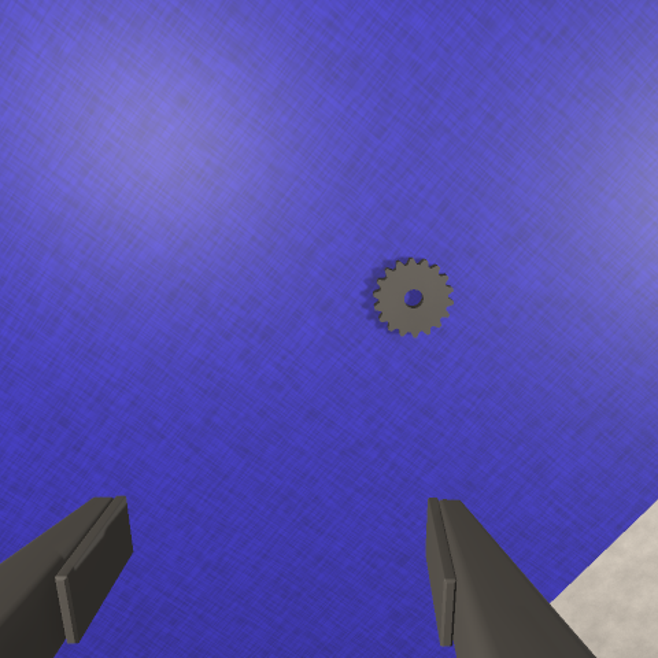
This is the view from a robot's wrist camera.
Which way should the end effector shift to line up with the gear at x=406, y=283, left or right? right
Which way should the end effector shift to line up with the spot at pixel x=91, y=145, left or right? left
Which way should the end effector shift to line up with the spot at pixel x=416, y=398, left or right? right
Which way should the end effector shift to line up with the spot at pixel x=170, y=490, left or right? left
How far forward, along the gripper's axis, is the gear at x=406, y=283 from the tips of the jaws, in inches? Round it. approx. 10 inches
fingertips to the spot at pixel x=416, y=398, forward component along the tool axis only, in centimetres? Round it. approx. 26 centimetres
